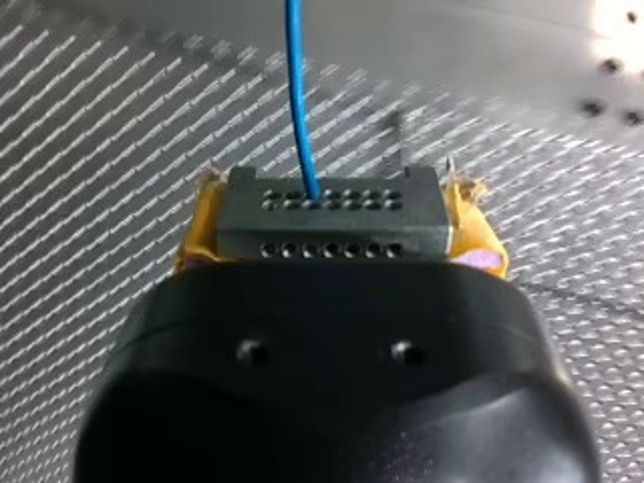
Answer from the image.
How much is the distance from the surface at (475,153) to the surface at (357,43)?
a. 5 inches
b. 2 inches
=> a
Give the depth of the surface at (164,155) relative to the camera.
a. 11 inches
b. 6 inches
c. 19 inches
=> c
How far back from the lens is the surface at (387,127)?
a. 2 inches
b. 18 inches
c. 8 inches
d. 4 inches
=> b
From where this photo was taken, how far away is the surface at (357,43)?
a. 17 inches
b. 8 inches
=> a
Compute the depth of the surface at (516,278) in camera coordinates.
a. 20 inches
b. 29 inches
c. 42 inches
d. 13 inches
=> a
